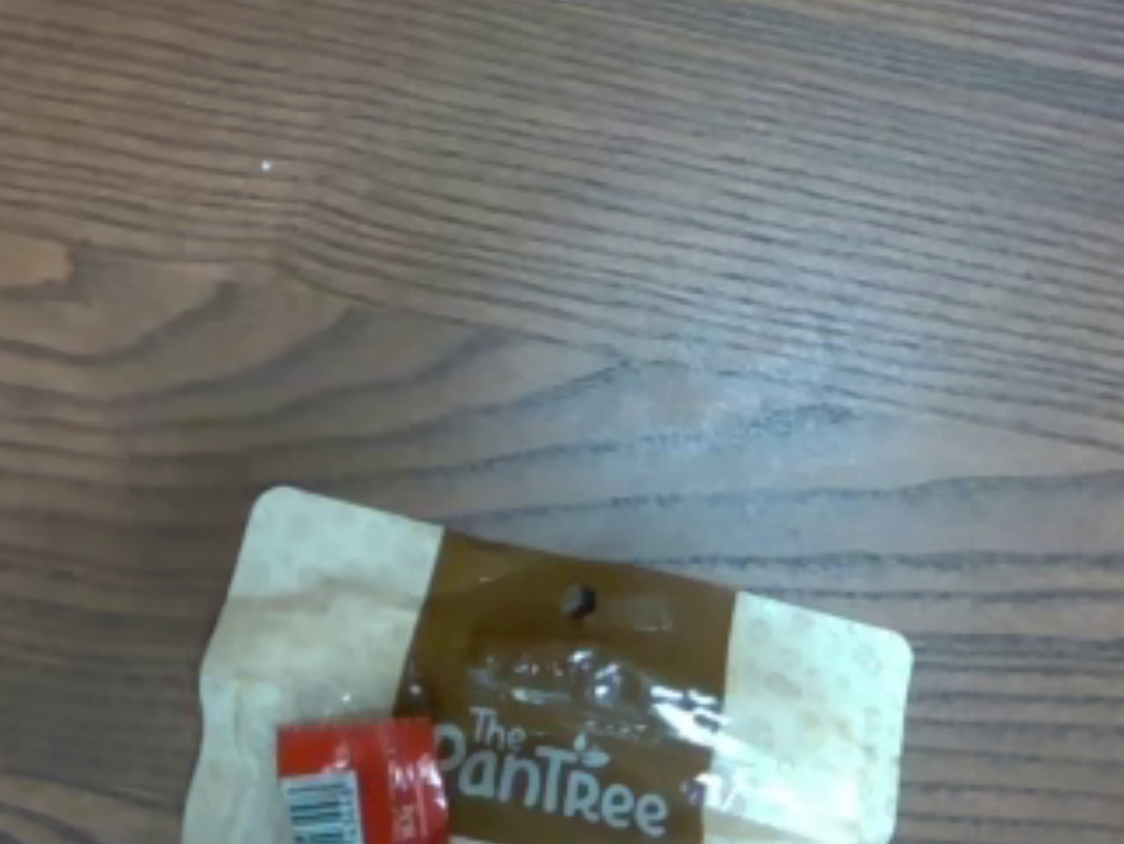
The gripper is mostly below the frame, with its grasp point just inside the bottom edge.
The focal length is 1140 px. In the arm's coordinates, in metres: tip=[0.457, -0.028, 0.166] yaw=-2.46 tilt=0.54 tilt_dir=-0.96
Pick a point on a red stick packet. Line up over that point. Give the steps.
Red stick packet: pixel (362, 782)
Going straight down, the gripper lands at: (487, 622)
Error right in the image: about -0.025 m
Error up in the image: about -0.031 m
Image right, in the arm's axes = (cos(yaw), sin(yaw)) = (cos(-2.46), sin(-2.46)) = (-0.777, -0.630)
Image up, in the arm's axes = (-sin(yaw), cos(yaw)) = (0.630, -0.777)
Move = error right * image right + error up * image up = -0.025 * (-0.777, -0.630) + (-0.031) * (0.630, -0.777) = (0.000, 0.040) m
Target = tip + move = (0.457, -0.028) + (0.000, 0.040) = (0.457, 0.012) m
Length of the move = sqrt(0.000^2 + 0.040^2) = 0.040 m
Lined up before moving (within 0.02 m)? 0.040 >= 0.02, so no
